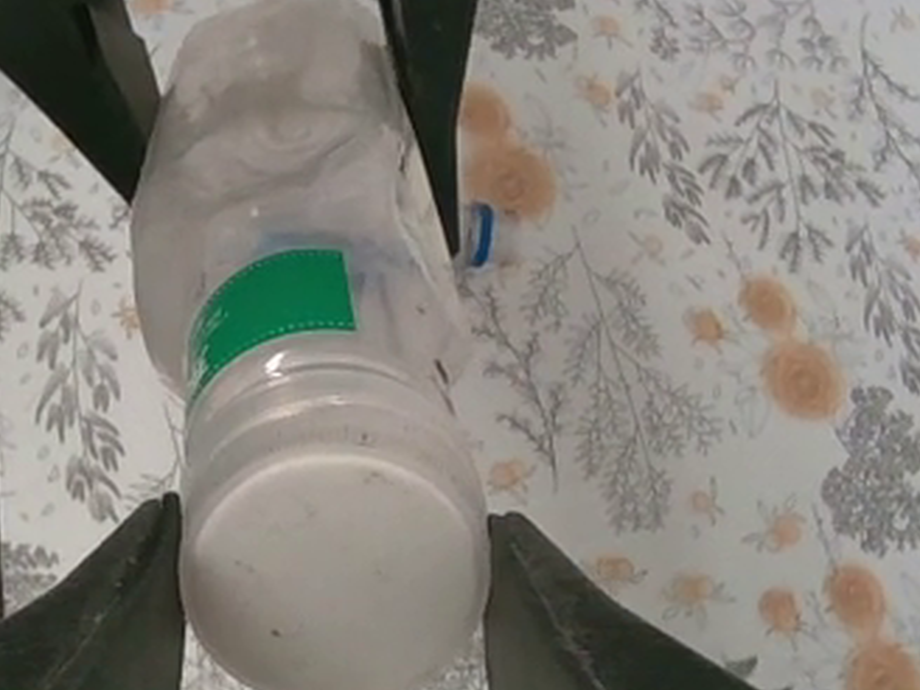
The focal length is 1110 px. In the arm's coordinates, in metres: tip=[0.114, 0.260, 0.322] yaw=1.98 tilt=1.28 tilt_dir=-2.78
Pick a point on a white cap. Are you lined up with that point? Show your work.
White cap: pixel (337, 548)
Spot straight below the gripper: (340, 532)
Gap right in the image: about -0.001 m
Gap up in the image: about -0.006 m
Image right, in the arm's axes = (cos(yaw), sin(yaw)) = (cos(1.98), sin(1.98)) = (-0.398, 0.917)
Image up, in the arm's axes = (-sin(yaw), cos(yaw)) = (-0.917, -0.398)
Move = gap right * image right + gap up * image up = -0.001 * (-0.398, 0.917) + (-0.006) * (-0.917, -0.398) = (0.006, 0.001) m
Target = tip + move = (0.114, 0.260) + (0.006, 0.001) = (0.120, 0.261) m
Length of the move = sqrt(0.006^2 + 0.001^2) = 0.006 m
Lined up (within 0.02 m)? 0.006 < 0.02, so yes
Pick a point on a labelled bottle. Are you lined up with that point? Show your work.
Labelled bottle: pixel (295, 276)
Spot straight below the gripper: (340, 532)
Gap right in the image: about -0.006 m
Gap up in the image: about 0.042 m
Image right, in the arm's axes = (cos(yaw), sin(yaw)) = (cos(1.98), sin(1.98)) = (-0.398, 0.917)
Image up, in the arm's axes = (-sin(yaw), cos(yaw)) = (-0.917, -0.398)
Move = gap right * image right + gap up * image up = -0.006 * (-0.398, 0.917) + 0.042 * (-0.917, -0.398) = (-0.036, -0.022) m
Target = tip + move = (0.114, 0.260) + (-0.036, -0.022) = (0.078, 0.238) m
Length of the move = sqrt((-0.036)^2 + (-0.022)^2) = 0.042 m
Lined up (within 0.02 m)? 0.042 >= 0.02, so no
